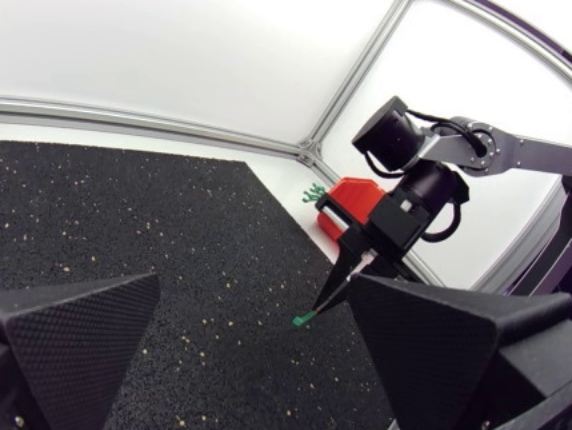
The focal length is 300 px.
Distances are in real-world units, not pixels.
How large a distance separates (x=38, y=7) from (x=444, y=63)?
100.5 centimetres

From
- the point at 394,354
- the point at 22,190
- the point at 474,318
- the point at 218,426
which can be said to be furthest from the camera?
the point at 22,190

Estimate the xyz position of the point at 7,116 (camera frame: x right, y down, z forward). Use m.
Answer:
(-0.469, -0.163, 0.329)

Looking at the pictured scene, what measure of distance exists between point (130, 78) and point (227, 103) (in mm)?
264

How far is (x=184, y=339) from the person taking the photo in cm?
27.8

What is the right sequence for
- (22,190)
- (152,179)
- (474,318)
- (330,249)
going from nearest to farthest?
1. (474,318)
2. (22,190)
3. (152,179)
4. (330,249)

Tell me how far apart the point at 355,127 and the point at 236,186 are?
531mm

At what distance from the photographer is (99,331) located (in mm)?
62

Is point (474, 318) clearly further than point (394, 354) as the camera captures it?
No

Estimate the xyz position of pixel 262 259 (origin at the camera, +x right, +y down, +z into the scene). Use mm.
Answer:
(-36, 69, 459)

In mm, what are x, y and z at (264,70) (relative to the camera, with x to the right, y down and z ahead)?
(-48, -365, 702)

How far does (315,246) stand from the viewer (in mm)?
584

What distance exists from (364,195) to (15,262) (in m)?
0.767

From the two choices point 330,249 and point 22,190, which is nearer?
point 22,190

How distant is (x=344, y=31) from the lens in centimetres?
76.4

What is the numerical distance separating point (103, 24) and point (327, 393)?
0.668 metres

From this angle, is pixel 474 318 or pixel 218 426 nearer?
pixel 474 318

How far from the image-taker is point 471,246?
739 millimetres

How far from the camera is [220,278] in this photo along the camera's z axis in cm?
37.7

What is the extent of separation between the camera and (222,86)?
2.166 ft

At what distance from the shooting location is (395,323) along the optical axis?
0.255 ft

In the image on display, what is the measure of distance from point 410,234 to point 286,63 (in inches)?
25.66

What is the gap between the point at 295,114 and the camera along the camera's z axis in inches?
35.21
